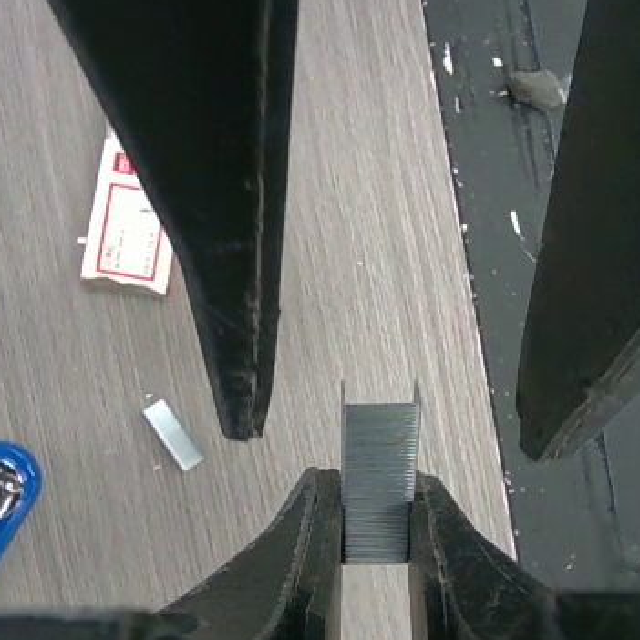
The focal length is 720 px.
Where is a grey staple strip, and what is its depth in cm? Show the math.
Pixel: (380, 433)
Opposite edges: (343, 481), (414, 484)
Size in pixels = √((414 - 343)² + (484 - 481)²) = 71 px
Actual size ≈ 1.2 cm
Depth = focal length × actual size / size in pixels = 720 × 1.2 / 71 = 12.2 cm
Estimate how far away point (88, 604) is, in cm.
33.7
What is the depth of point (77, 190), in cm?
34.0
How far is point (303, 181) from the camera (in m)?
0.36
